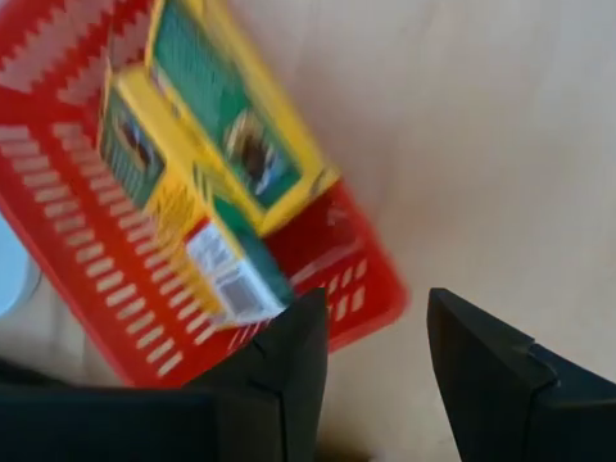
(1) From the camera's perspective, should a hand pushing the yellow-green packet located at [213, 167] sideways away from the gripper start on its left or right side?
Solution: right
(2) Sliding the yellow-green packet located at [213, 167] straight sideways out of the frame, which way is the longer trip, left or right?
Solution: right
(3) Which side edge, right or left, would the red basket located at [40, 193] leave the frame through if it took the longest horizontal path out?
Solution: right
